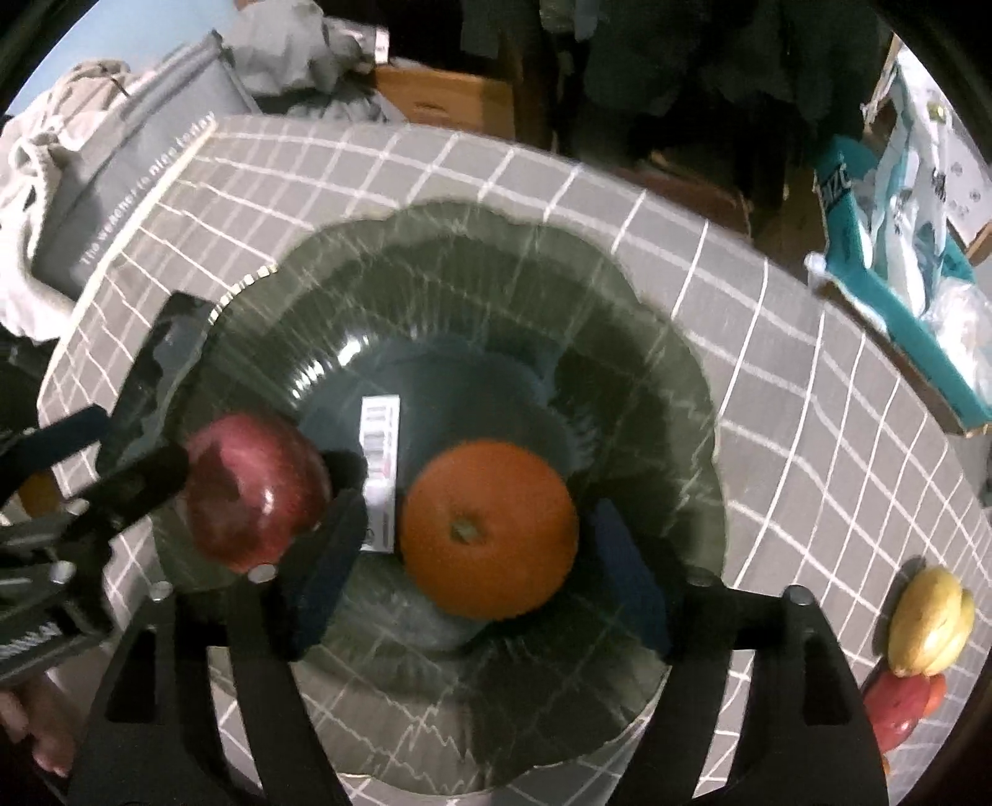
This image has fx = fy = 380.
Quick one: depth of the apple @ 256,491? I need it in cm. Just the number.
12.0
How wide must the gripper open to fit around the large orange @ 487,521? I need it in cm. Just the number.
5.7
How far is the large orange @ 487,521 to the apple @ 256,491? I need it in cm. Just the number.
8.5
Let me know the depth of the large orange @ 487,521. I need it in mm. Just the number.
106
